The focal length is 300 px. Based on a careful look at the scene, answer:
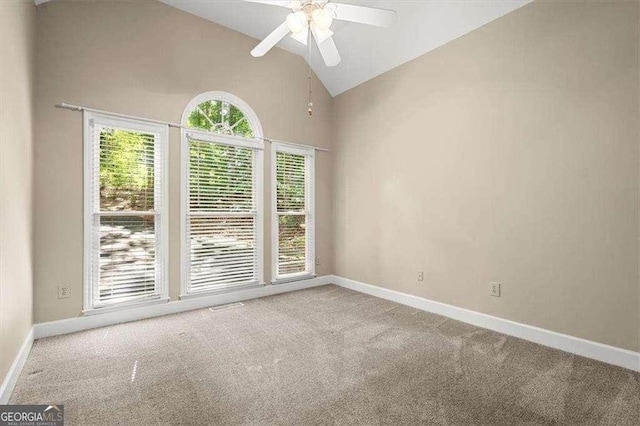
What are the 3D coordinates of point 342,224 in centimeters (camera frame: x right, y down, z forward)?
(35, 18, 477)

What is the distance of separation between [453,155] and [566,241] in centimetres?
132

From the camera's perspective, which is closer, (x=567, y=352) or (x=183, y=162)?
(x=567, y=352)

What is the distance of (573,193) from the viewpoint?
252 cm

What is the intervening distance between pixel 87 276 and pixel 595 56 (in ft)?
15.9

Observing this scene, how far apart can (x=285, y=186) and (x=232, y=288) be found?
1570 millimetres

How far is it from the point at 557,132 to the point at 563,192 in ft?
1.69

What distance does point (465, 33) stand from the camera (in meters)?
3.21

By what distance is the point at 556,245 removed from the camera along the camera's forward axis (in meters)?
2.63

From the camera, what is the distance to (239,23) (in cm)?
376

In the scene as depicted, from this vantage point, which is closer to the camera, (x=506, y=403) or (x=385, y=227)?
(x=506, y=403)

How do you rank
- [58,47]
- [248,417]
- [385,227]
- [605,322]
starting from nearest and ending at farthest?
[248,417]
[605,322]
[58,47]
[385,227]

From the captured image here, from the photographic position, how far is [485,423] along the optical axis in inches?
65.2

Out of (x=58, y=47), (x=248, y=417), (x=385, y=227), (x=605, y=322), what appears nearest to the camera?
(x=248, y=417)

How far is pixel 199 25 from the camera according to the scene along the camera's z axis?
3.64m

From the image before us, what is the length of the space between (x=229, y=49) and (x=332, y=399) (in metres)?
3.98

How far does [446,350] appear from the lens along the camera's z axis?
8.34ft

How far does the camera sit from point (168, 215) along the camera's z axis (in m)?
3.40

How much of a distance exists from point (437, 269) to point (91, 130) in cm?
391

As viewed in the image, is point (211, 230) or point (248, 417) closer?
point (248, 417)

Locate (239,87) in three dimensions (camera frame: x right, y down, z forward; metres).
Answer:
(-1.04, -1.62, 3.92)

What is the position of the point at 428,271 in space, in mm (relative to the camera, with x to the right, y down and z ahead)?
(1278, 689, 3584)

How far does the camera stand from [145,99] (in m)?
3.28
